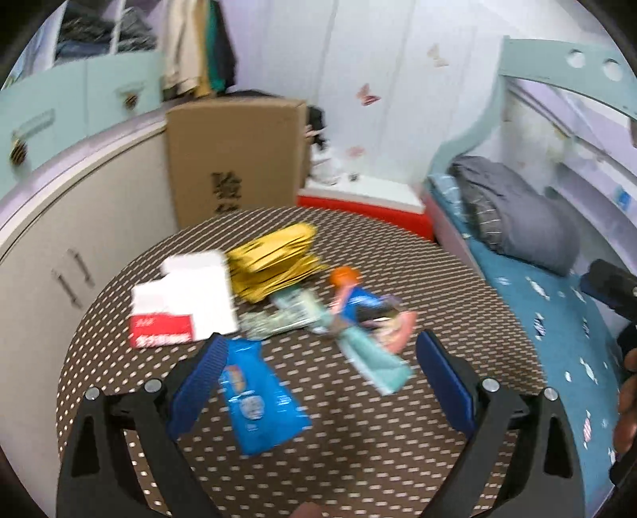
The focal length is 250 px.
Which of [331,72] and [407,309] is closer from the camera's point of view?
[407,309]

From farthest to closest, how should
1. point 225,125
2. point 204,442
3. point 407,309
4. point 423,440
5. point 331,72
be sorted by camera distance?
point 331,72, point 225,125, point 407,309, point 423,440, point 204,442

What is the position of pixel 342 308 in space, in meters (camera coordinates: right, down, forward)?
(0.021, 0.041, 0.232)

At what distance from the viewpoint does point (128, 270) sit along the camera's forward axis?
0.237 metres

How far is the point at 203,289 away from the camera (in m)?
0.212

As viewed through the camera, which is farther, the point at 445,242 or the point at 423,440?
the point at 445,242

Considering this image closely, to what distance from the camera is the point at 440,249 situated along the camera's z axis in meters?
0.363

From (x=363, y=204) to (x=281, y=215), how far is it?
0.902m

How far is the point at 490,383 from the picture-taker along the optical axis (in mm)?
62

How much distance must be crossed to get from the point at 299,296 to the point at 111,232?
604 millimetres

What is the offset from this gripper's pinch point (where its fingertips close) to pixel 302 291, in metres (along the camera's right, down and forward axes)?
(-0.018, -0.009, 0.112)

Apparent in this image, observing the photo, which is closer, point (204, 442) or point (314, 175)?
point (204, 442)

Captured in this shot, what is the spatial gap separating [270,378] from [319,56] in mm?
1418

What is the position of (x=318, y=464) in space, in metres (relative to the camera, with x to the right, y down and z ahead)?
(-0.002, 0.144, 0.135)

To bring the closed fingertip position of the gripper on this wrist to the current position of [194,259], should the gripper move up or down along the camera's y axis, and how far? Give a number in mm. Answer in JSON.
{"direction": "up", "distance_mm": 40}

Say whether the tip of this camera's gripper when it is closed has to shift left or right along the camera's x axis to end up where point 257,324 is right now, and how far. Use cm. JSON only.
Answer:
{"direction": "left", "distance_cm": 5.7}

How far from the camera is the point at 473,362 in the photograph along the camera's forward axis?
21.3cm

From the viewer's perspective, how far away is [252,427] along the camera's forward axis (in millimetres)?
146

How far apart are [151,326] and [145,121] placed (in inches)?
32.53

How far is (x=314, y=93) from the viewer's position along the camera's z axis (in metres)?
1.091

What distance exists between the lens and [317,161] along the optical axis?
45.37 inches

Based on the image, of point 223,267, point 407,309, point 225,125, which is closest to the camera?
point 223,267

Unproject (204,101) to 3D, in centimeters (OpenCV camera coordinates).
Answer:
(-40.1, -56.6, 63.1)

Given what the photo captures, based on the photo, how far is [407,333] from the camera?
217mm

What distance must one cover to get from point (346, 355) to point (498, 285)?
0.883m

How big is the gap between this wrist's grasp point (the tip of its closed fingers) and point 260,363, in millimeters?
87

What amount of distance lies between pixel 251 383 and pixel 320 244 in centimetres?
20.4
